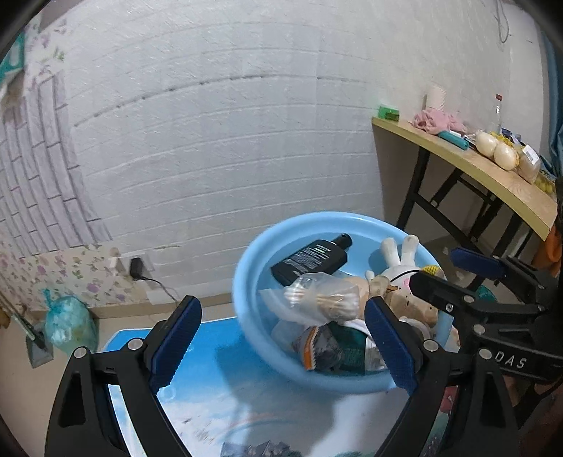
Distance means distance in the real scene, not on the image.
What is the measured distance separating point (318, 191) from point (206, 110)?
0.431 metres

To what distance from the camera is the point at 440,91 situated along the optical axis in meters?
0.486

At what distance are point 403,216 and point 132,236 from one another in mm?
965

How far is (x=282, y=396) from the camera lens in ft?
0.665

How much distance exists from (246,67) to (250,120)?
0.148 metres

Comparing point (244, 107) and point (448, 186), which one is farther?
point (448, 186)

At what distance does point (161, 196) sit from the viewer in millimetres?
573

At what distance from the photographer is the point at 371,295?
189 millimetres

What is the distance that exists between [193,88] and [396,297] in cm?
57.5

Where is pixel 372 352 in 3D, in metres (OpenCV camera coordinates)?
(0.086, 0.116, 0.172)

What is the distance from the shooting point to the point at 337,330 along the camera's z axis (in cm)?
19.2

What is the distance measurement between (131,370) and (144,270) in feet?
2.638

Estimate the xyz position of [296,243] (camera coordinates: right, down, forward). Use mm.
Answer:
(21, 20, 303)

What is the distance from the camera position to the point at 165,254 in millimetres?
692

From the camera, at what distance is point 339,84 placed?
51.2 cm

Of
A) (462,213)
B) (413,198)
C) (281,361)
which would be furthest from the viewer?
(462,213)

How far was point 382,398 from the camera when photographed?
0.187 metres

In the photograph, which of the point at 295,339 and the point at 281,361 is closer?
the point at 281,361

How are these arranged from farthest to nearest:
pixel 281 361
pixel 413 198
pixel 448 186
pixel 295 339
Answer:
pixel 413 198 → pixel 448 186 → pixel 295 339 → pixel 281 361

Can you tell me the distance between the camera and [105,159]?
0.447 meters

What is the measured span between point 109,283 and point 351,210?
3.360 feet

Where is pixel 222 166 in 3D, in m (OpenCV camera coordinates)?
(-0.163, -0.172, 0.580)

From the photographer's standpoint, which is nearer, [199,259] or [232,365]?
[232,365]
